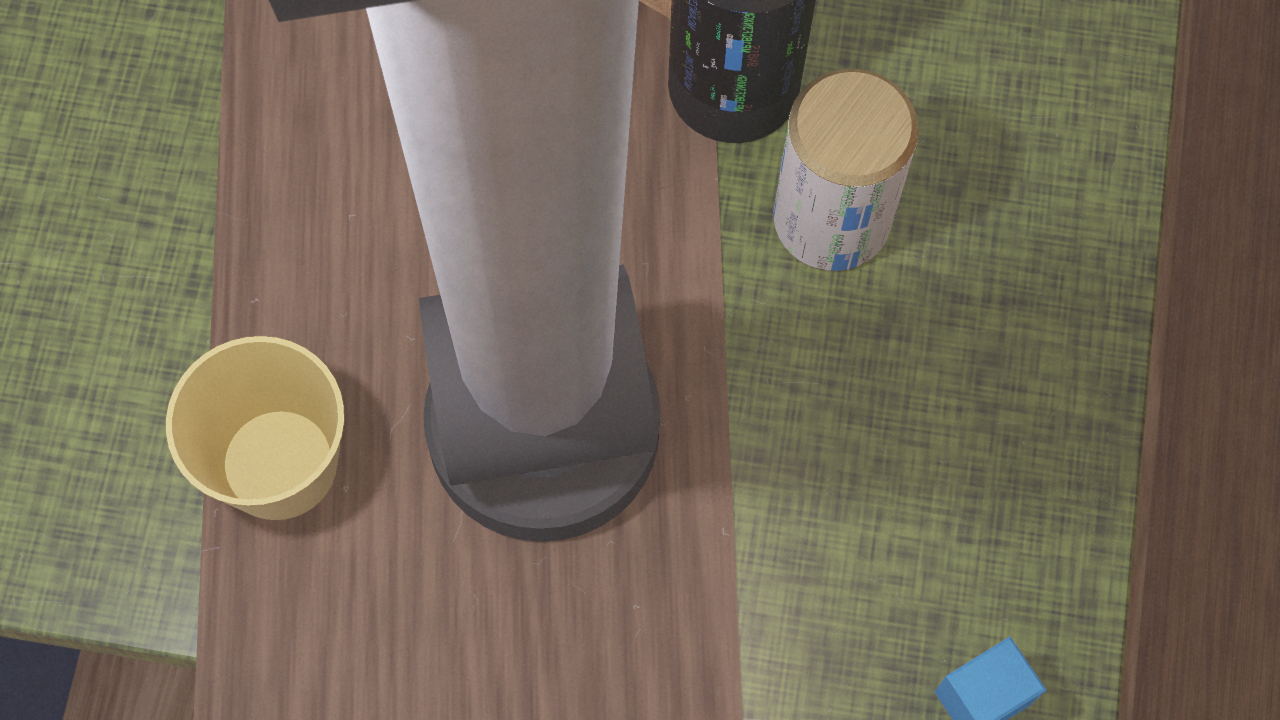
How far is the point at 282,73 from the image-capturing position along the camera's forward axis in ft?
3.91

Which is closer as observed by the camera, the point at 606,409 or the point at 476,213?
the point at 476,213

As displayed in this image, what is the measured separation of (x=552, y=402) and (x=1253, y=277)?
1054 mm

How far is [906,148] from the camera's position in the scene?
1.05 metres

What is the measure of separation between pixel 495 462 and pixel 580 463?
5.2cm

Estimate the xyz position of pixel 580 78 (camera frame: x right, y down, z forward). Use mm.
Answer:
(-15, -73, 538)

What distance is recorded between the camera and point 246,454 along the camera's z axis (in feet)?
3.64

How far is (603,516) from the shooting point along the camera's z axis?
42.63 inches

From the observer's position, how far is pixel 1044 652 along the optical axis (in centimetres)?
108.3

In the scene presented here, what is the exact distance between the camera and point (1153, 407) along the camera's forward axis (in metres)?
2.12

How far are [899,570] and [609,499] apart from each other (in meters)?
0.16

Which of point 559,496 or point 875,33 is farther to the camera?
point 875,33

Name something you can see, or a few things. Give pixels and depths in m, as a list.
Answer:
- block (991, 685): 1.032 m

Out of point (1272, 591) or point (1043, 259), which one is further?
point (1272, 591)

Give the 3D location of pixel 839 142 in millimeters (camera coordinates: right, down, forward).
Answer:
(101, -110, 1047)

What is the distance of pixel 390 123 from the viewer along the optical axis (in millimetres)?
1181

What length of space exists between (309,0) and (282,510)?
666mm

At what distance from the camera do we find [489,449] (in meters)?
1.00
